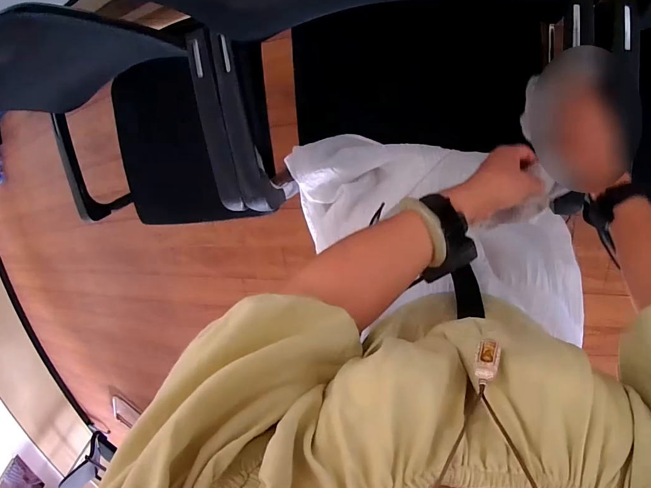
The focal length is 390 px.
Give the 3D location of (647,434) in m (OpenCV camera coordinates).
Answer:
(0.163, 0.097, 0.129)

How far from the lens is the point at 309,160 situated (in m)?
0.766

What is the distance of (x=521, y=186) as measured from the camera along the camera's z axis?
0.375 meters

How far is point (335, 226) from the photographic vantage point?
2.577ft

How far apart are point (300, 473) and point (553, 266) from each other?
21.96 inches

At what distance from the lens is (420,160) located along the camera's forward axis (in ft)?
2.232

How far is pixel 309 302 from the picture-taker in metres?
0.268

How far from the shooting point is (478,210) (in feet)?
1.205

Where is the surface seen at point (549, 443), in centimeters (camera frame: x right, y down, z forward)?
(10.8, 9.9, 15.0)

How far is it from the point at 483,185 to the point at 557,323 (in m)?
0.252

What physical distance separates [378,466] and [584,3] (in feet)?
1.811

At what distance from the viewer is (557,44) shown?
15.77 inches

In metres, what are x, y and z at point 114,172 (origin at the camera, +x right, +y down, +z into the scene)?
(-0.990, -0.346, 1.574)

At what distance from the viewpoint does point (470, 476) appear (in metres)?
0.150

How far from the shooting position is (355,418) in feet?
0.577
